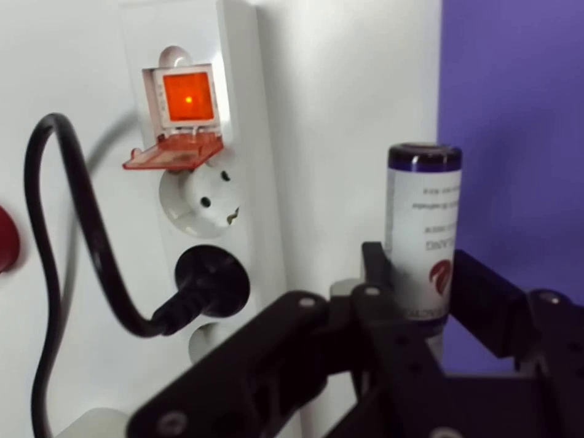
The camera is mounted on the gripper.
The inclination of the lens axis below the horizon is 65°.
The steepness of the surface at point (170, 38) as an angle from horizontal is 2°.
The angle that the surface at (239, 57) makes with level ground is 89°.
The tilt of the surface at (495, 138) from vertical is 89°.
